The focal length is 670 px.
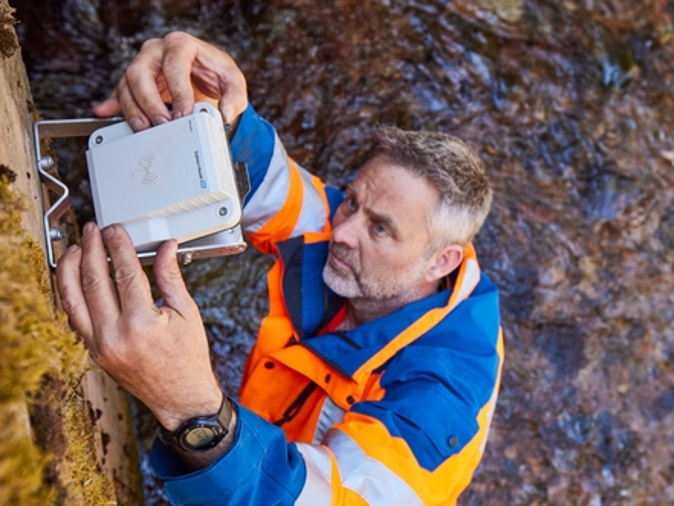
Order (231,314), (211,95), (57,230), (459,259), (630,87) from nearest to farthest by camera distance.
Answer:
(57,230), (211,95), (459,259), (231,314), (630,87)

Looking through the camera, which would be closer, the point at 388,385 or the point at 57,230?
the point at 57,230

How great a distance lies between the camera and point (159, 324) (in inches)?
58.9

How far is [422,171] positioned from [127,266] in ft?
4.38

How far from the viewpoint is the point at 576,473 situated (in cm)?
354

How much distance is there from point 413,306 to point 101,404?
42.7 inches

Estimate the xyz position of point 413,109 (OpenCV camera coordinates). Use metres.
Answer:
(0.43, -0.80, 3.72)

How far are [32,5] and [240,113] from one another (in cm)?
141

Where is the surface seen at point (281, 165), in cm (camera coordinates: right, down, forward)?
(-20, -33, 259)

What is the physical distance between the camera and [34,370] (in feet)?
3.52

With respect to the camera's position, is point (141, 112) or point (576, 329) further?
point (576, 329)

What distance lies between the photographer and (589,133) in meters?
3.98

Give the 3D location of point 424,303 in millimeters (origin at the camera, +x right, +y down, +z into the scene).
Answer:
(326, 188, 2488)

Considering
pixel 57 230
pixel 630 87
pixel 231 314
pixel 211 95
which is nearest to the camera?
pixel 57 230

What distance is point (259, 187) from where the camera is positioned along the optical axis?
256 centimetres

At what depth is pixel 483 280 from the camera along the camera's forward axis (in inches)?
109

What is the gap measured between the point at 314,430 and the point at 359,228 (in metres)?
0.77

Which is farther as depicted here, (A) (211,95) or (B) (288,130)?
(B) (288,130)

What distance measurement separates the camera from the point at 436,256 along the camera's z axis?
2.66 metres

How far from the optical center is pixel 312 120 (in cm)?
358

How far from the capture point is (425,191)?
257 centimetres

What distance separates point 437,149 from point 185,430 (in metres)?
1.49

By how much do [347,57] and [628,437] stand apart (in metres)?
2.61
